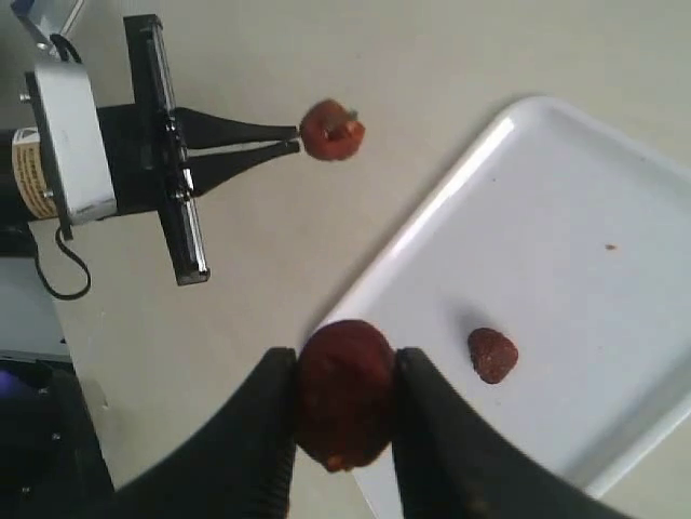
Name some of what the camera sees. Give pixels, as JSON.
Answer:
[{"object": "date", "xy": [330, 130]}]

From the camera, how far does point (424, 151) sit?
1.330 feet

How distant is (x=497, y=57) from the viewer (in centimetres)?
39.0

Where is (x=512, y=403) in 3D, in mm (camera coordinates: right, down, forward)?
(97, 95, 306)

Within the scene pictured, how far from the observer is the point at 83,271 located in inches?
27.94

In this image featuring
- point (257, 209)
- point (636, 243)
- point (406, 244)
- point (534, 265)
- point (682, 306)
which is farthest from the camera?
point (257, 209)

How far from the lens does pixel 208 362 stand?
489 mm

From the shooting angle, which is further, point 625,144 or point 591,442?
point 625,144

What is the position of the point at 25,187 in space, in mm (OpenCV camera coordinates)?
(-178, -28, 300)

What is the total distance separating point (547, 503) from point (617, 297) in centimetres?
25.7

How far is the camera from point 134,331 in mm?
586

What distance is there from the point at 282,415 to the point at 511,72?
345mm

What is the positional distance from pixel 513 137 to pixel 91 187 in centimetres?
26.3

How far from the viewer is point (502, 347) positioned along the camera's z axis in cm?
30.0

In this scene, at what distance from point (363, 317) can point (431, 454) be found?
312 millimetres

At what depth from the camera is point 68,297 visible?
700 mm

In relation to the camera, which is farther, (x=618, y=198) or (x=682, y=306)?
(x=618, y=198)

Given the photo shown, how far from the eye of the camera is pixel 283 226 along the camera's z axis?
0.483 meters
